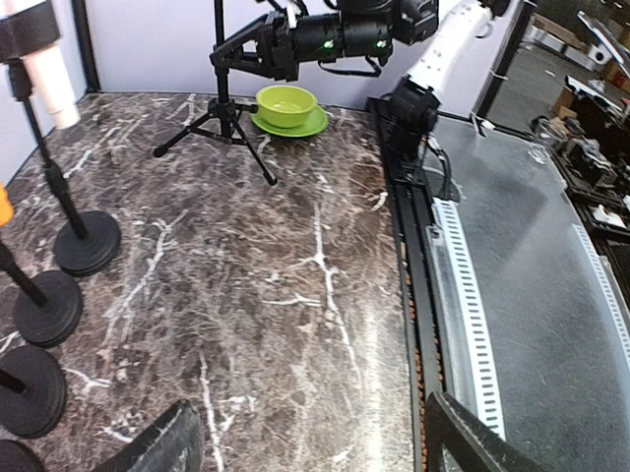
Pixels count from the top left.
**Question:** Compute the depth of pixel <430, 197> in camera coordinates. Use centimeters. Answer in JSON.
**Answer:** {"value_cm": 56.2}

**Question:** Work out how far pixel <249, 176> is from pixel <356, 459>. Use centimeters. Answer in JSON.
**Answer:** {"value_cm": 43.4}

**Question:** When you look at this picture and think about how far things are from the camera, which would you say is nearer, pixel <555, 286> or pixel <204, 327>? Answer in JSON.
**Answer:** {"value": "pixel <204, 327>"}

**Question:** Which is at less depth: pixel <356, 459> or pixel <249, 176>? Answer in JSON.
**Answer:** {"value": "pixel <356, 459>"}

